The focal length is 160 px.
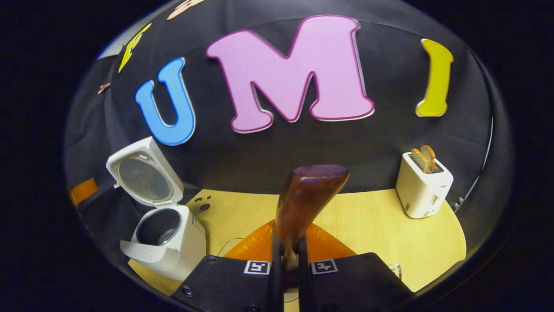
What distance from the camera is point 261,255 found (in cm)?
7.2

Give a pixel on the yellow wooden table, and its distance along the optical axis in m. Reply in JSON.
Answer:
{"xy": [372, 231], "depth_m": 0.312}

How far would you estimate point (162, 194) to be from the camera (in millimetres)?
360

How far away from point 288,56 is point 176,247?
540 millimetres

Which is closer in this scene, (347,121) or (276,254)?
(276,254)

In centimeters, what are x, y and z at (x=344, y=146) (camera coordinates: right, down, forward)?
(18.5, -3.0, 38.4)

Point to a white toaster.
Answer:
(423, 186)

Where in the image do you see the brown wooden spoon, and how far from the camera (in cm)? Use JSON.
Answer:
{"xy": [309, 194], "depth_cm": 6.7}

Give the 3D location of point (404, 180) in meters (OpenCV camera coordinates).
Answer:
(0.422, 0.093, 0.364)

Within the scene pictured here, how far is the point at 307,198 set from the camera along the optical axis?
0.07 m

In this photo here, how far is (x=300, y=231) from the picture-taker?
81mm

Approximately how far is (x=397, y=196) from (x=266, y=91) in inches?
22.48

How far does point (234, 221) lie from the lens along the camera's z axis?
505 mm

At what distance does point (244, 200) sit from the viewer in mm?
623

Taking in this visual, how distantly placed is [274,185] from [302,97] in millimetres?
377

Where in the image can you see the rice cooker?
(169, 243)

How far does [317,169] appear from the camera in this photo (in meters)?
0.07

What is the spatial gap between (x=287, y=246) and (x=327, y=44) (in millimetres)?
375

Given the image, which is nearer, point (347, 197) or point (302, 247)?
point (302, 247)

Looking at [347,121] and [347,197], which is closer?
[347,121]

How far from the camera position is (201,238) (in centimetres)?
35.2
